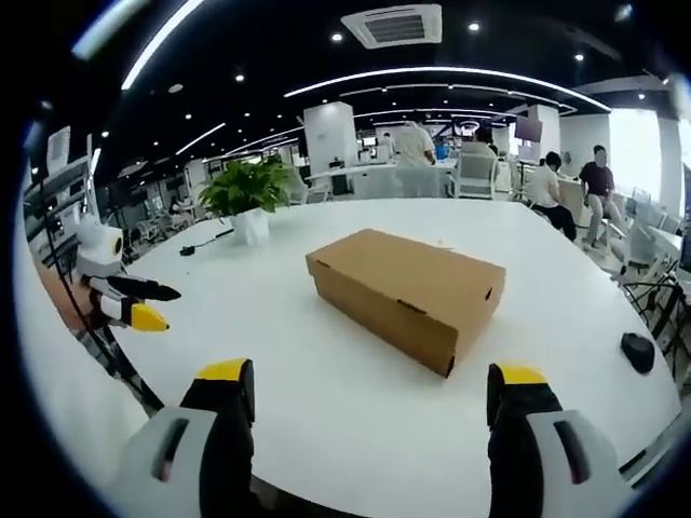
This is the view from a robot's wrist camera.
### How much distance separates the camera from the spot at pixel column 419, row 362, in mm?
275 millimeters

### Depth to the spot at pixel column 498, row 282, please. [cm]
26.9 centimeters

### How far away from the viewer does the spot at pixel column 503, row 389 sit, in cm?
7.3 centimeters

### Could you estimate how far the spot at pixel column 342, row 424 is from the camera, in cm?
20.8 centimeters

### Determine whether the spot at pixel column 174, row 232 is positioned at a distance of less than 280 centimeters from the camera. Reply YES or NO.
NO

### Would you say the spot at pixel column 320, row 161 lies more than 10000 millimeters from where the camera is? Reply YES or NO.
NO

